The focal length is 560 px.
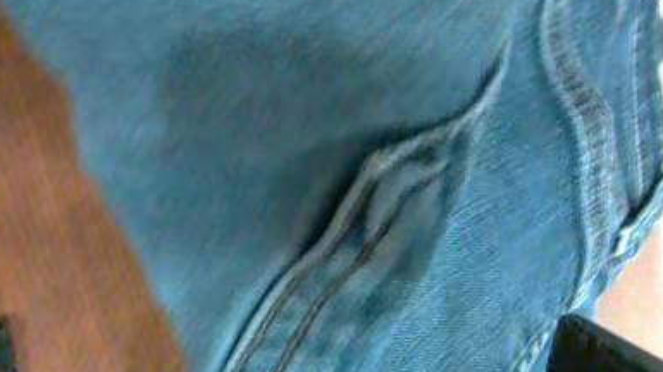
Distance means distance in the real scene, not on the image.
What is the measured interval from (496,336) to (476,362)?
0.01 metres

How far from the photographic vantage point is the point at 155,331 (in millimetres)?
124

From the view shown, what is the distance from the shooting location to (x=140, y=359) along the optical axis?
0.399 feet

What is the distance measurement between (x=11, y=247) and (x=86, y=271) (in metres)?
0.02

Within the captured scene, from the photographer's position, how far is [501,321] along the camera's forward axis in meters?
0.17

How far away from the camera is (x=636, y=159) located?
0.766 ft

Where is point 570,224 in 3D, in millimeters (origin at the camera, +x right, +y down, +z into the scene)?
(76, 12, 186)

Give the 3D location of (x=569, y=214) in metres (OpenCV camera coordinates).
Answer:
(0.075, 0.009, 0.185)

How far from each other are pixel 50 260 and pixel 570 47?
15.6cm

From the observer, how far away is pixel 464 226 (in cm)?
15.5

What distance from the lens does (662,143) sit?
248 mm

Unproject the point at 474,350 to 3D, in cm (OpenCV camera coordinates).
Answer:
(3.9, 4.6, 16.3)

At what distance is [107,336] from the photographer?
0.377 feet

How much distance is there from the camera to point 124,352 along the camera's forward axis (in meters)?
0.12

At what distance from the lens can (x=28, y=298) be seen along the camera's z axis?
10.1 cm

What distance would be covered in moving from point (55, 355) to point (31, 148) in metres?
0.04

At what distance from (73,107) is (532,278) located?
0.459 feet
